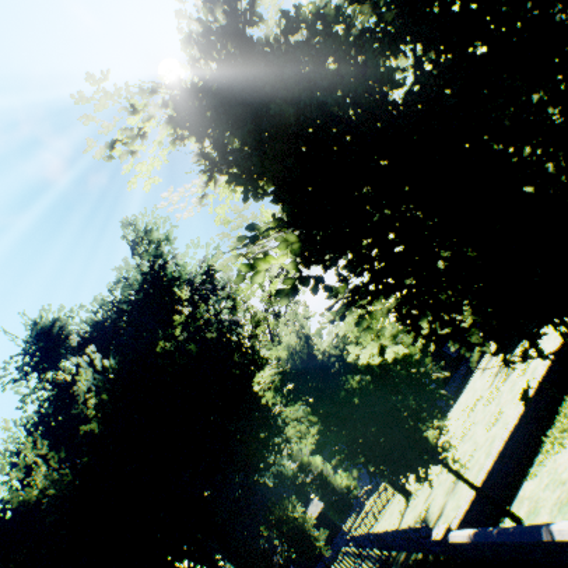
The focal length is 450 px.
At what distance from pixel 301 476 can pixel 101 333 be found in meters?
44.7

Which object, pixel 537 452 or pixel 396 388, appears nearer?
pixel 396 388

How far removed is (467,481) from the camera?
11.7 m

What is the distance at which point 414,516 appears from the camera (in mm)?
24438

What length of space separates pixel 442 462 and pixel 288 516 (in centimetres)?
3188

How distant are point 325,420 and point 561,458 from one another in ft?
19.4

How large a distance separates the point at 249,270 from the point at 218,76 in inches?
101

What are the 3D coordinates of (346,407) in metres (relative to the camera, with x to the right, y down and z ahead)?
(1.66, 3.35, 12.32)

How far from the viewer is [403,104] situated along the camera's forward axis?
353 centimetres

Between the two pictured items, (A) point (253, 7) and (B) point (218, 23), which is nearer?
(A) point (253, 7)

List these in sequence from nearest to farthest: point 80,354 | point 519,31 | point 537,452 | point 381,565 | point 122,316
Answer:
1. point 519,31
2. point 537,452
3. point 381,565
4. point 80,354
5. point 122,316

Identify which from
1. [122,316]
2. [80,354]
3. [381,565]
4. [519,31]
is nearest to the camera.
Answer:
[519,31]

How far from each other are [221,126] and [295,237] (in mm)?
1644

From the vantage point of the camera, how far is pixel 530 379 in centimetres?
2004

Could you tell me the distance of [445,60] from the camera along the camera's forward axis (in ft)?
12.8

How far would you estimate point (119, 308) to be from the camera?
4498cm

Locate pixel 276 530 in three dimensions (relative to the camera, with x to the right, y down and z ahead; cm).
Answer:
(-76, 2133, 3935)

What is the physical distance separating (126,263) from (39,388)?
15.6m

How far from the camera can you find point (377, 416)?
11757 millimetres

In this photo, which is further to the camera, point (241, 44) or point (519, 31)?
point (241, 44)

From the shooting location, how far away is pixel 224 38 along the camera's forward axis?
4959mm

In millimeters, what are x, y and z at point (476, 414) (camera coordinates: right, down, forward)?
(11454, 7792, 27349)

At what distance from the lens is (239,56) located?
5261 mm
